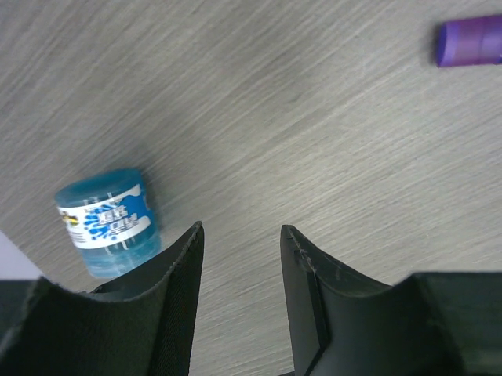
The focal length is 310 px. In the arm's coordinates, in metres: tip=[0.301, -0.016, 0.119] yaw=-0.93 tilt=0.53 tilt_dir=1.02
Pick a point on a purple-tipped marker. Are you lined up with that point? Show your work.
Purple-tipped marker: pixel (469, 42)
Where the gripper would land: (274, 163)
Gap right in the image: about 0.114 m
Gap up in the image: about 0.086 m
Image right, in the arm's axes = (cos(yaw), sin(yaw)) = (cos(-0.93), sin(-0.93)) = (0.598, -0.802)
Image up, in the arm's axes = (-sin(yaw), cos(yaw)) = (0.802, 0.598)
Move = gap right * image right + gap up * image up = 0.114 * (0.598, -0.802) + 0.086 * (0.802, 0.598) = (0.137, -0.040) m
Target = tip + move = (0.301, -0.016) + (0.137, -0.040) = (0.438, -0.056) m
Distance to move = sqrt(0.137^2 + (-0.040)^2) = 0.143 m
Lined up (within 0.02 m)? 0.143 >= 0.02, so no
